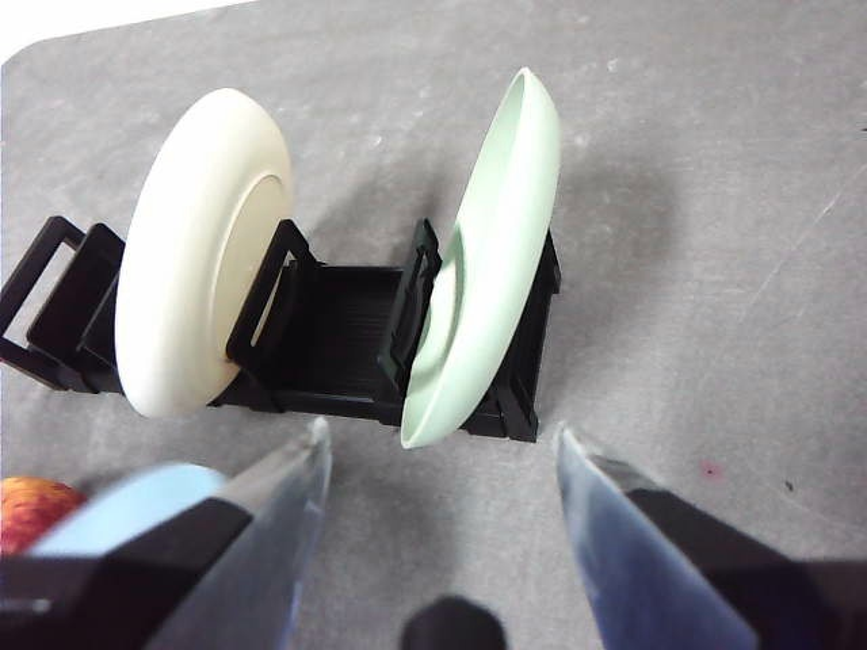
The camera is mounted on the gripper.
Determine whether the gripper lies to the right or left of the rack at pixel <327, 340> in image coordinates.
Right.
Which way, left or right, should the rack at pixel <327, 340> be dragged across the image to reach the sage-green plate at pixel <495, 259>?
Right.
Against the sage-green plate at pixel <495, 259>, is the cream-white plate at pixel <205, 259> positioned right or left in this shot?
Left.
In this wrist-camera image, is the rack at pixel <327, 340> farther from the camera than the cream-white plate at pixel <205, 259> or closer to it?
Farther.
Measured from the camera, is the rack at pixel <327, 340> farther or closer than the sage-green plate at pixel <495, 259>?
Farther.
